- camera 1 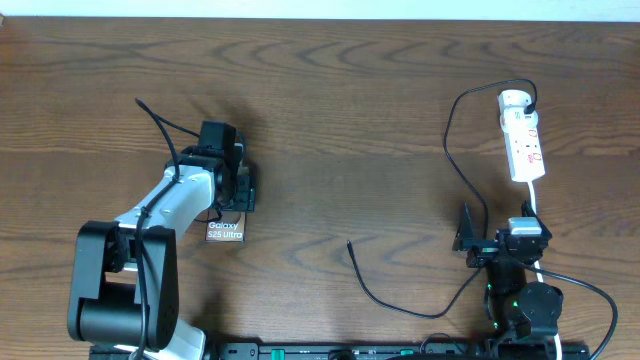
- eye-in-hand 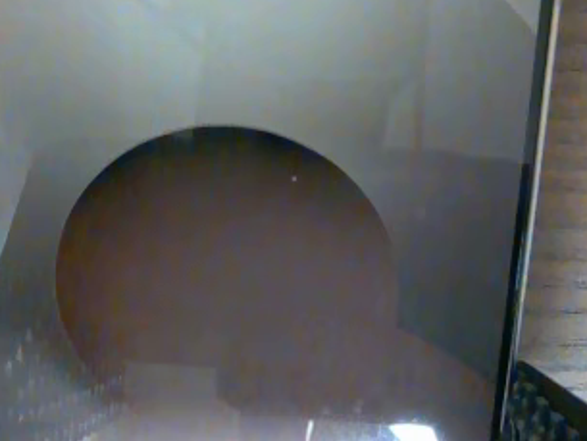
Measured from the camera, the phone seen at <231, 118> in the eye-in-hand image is 7.9 cm away.
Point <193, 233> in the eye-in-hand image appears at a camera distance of 8.4 cm.
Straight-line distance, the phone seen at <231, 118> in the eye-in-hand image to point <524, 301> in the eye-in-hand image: 5.1 cm.
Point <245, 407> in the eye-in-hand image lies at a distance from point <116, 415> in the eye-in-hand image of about 1.9 cm.
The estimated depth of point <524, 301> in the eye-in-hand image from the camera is 9.6 cm.
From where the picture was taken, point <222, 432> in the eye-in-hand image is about 9.5 cm away.
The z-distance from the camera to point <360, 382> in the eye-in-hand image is 9.3 cm.
